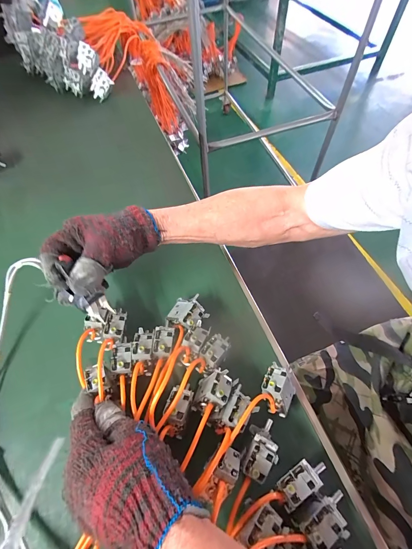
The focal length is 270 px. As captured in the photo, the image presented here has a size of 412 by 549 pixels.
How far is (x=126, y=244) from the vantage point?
1.072ft

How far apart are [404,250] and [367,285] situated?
996 millimetres

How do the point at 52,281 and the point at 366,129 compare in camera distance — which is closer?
the point at 52,281

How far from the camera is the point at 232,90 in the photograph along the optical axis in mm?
2077

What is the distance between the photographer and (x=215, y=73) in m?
2.076

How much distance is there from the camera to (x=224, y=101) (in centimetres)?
179.0

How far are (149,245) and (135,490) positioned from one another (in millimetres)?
260

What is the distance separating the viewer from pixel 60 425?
33.9cm

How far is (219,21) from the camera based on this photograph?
202.1 centimetres

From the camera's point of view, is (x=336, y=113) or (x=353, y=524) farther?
(x=336, y=113)

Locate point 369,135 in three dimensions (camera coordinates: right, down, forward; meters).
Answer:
(1.147, -0.981, 1.906)

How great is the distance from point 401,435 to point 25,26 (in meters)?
1.133

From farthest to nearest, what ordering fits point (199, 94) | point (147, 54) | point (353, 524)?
point (147, 54) > point (199, 94) > point (353, 524)

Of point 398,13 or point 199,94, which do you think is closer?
point 199,94

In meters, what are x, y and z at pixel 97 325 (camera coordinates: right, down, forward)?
(-0.140, 0.066, 0.349)

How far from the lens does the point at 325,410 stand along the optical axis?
40.1 centimetres

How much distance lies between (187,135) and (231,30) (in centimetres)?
112.7

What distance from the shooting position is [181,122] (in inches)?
54.70

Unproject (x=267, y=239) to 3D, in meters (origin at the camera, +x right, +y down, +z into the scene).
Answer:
(0.089, -0.051, 0.393)

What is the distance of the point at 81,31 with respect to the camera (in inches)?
25.85

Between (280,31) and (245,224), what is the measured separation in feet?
6.735

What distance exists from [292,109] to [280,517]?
2228 mm

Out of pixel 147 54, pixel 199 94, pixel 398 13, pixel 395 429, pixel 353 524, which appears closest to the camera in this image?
pixel 353 524
